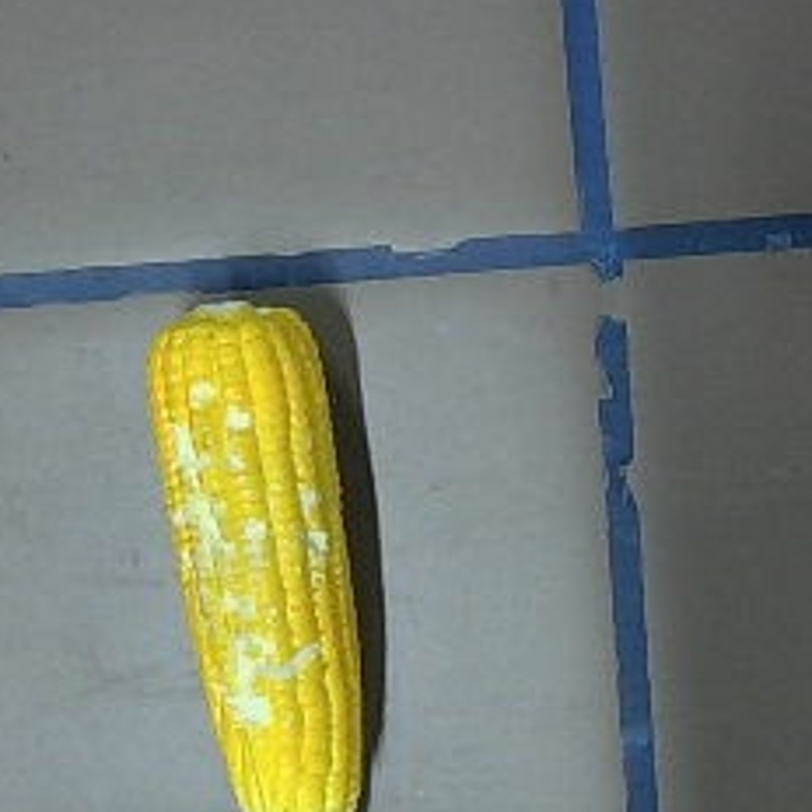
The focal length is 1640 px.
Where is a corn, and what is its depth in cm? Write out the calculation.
Pixel: (236, 383)
Edge pixels: (187, 616), (353, 589)
Size in pixels = √((353 − 187)² + (616 − 589)²) = 168 px
Actual size ≈ 4.6 cm
Depth = focal length × actual size ÷ size in pixels = 1640 × 4.6 ÷ 168 = 44.9 cm
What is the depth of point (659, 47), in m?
0.466
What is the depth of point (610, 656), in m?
0.501
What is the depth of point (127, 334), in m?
0.482
